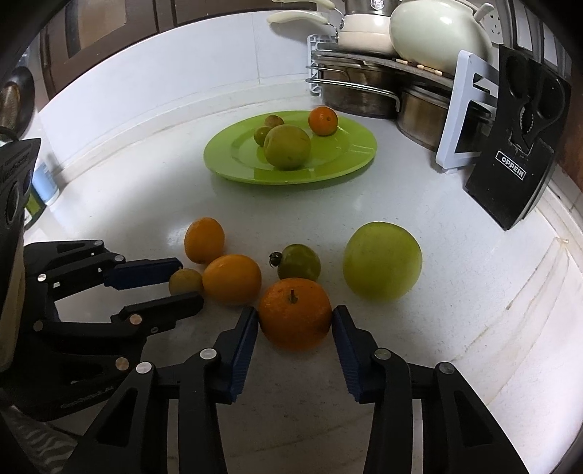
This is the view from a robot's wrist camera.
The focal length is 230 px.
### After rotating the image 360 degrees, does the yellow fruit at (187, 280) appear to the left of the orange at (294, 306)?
yes

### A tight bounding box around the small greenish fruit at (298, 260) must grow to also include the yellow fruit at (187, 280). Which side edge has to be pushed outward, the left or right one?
left

